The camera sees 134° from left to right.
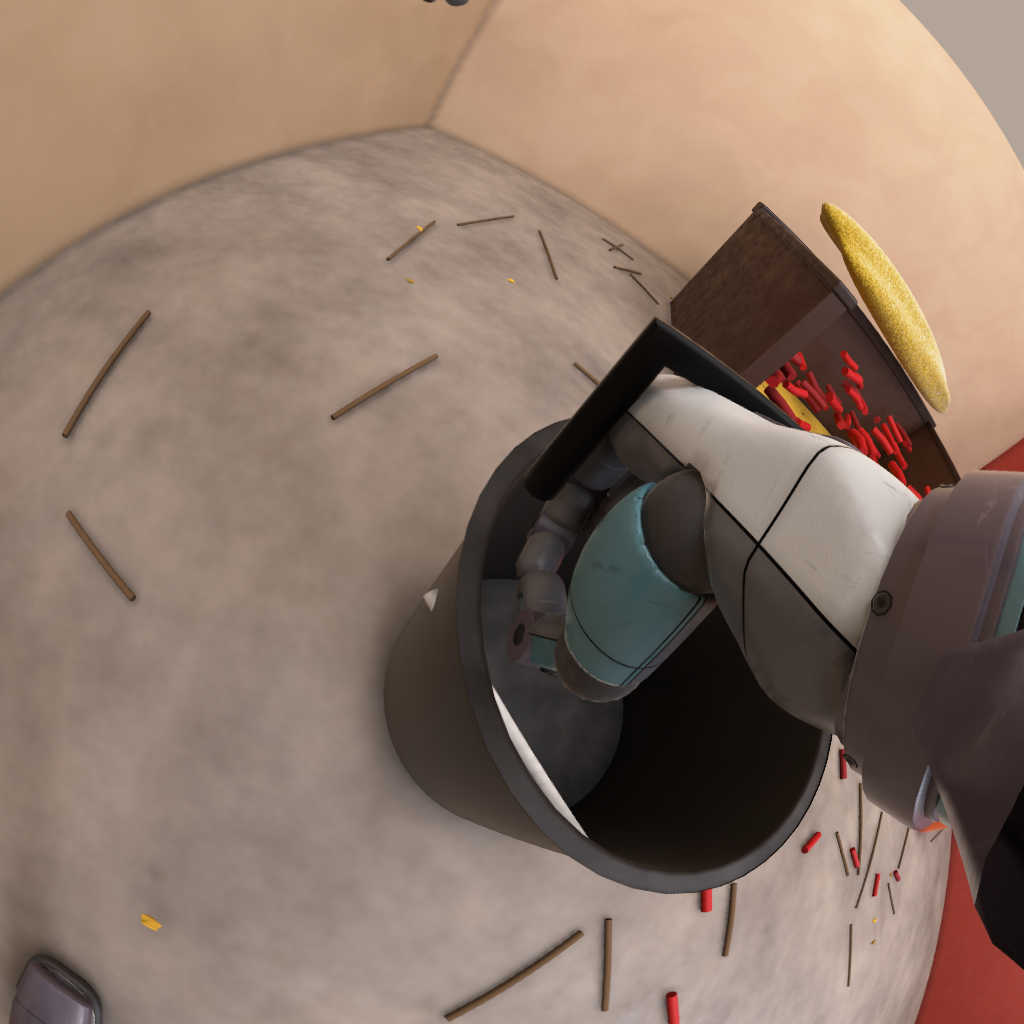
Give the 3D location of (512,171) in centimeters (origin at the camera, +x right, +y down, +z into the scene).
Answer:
(0.2, -148.6, 151.8)

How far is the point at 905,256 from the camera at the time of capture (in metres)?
1.205

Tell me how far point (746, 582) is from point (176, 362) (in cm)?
69.0

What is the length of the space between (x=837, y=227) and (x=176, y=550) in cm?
176.5

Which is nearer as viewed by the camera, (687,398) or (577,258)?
(687,398)

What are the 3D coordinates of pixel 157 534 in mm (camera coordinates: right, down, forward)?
(-392, 25, 375)

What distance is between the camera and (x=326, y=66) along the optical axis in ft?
2.261

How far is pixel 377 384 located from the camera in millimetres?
618

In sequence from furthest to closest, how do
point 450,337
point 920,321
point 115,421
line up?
point 920,321
point 450,337
point 115,421

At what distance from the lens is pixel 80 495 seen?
0.336 m

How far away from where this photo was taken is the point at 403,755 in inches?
14.27

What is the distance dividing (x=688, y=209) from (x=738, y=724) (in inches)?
78.98

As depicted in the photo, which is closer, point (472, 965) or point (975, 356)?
point (472, 965)

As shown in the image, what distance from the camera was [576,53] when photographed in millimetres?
1074

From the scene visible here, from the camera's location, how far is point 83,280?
0.424 meters

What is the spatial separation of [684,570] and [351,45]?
1560mm

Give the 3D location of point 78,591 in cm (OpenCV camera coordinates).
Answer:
(-46.1, 8.5, 29.9)

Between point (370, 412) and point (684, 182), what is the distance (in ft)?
5.873

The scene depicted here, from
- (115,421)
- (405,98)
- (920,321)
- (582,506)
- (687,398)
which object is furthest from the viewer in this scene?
(405,98)

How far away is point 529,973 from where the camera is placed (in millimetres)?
302

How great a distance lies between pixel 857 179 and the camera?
1072mm

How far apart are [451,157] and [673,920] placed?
222.5 centimetres

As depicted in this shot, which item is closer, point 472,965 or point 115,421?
point 472,965
